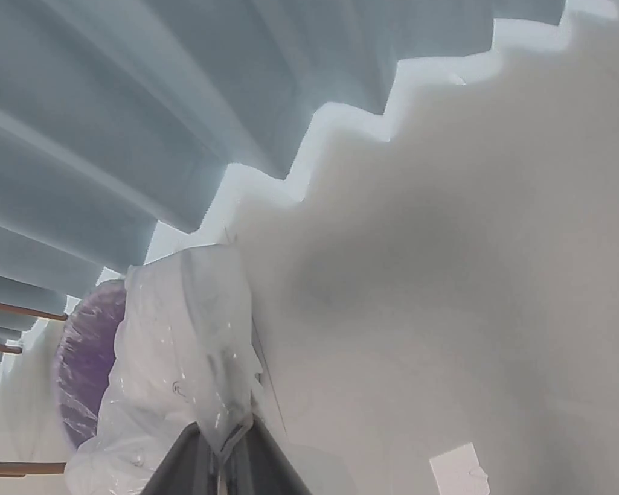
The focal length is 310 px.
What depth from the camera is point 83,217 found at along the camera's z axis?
1.545 ft

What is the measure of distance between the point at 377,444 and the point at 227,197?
51.9 centimetres

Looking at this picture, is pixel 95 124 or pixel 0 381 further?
pixel 0 381

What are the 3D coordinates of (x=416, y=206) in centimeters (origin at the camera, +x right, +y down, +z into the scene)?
(16.4, -6.3, 48.5)

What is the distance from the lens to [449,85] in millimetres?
526

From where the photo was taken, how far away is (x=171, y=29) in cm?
27.1

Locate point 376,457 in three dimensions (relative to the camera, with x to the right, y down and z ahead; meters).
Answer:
(0.103, 0.279, 0.381)

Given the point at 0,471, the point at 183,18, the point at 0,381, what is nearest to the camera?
the point at 183,18

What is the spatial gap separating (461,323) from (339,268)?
0.635 ft

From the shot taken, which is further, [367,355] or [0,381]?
[0,381]

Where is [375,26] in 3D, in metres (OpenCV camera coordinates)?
(0.110, -0.315, 0.410)

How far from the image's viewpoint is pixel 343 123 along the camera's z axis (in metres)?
0.59

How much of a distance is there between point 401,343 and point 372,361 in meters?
0.05

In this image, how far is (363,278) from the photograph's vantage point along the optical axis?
0.48m

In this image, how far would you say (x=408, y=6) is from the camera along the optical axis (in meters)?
0.42

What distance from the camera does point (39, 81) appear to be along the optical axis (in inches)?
10.40

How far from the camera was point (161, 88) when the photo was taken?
1.313 ft

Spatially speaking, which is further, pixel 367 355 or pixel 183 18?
pixel 367 355

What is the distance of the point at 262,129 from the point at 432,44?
336 millimetres

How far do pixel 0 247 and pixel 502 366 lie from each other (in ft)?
2.90

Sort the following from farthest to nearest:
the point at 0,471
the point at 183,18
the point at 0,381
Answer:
the point at 0,381, the point at 0,471, the point at 183,18

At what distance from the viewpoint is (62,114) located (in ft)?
0.99

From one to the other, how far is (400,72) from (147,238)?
62.0 cm
